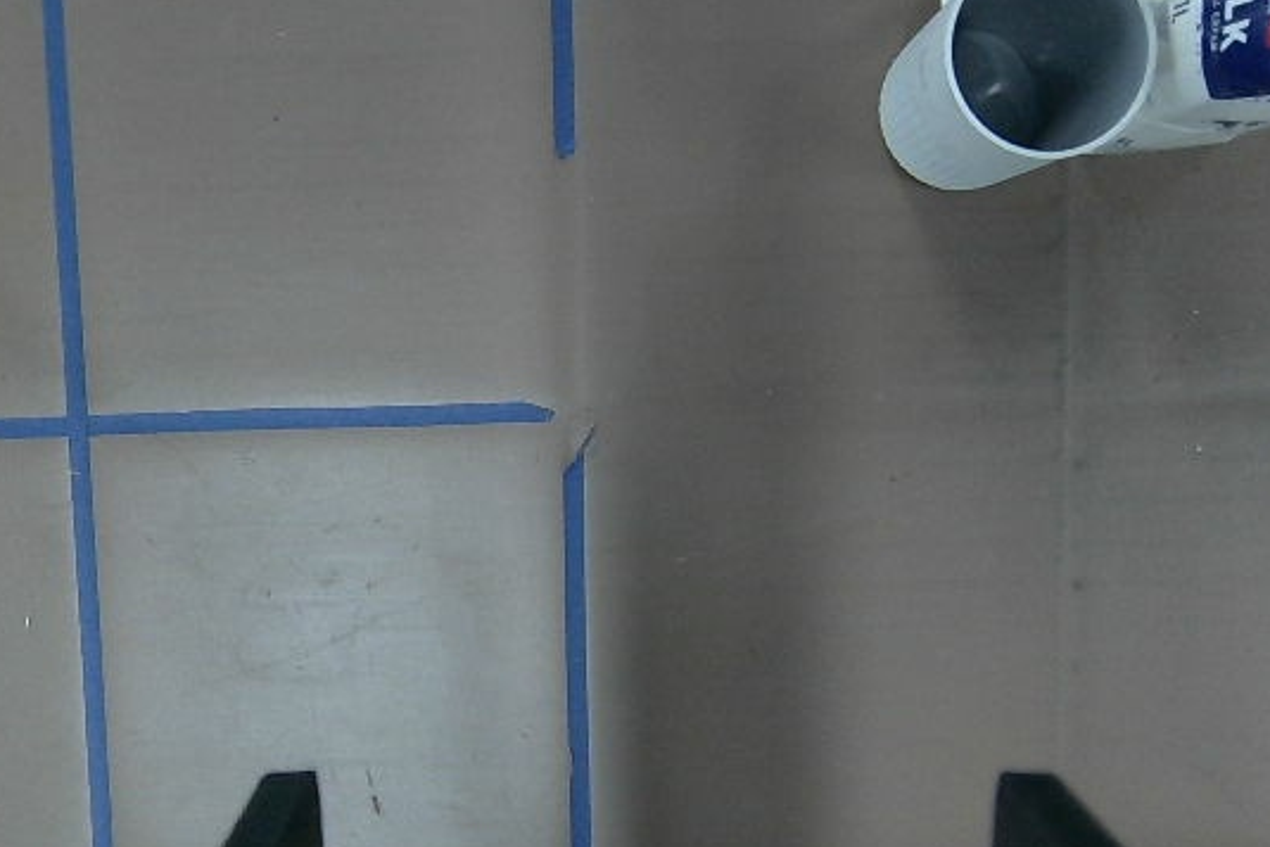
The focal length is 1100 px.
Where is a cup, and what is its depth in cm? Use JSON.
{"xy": [1029, 69], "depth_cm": 50.3}
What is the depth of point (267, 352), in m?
0.531
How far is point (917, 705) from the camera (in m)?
0.540
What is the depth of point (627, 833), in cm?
54.8
